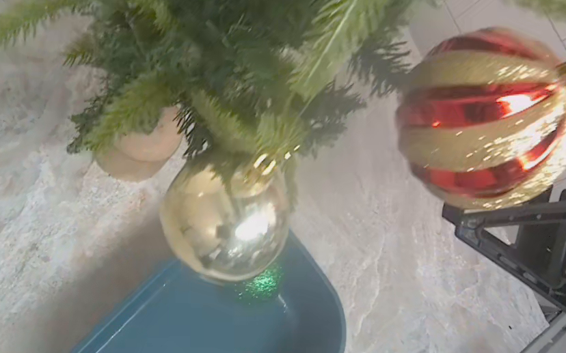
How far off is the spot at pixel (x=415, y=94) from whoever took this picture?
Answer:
Approximately 197 mm.
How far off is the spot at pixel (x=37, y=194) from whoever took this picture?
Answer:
Approximately 377 mm.
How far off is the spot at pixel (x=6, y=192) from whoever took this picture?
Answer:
Approximately 365 mm.
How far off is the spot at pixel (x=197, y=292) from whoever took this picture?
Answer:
Approximately 427 mm.
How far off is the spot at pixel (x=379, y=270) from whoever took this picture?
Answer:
Approximately 562 mm.
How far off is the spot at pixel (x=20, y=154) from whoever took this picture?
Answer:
Approximately 379 mm.
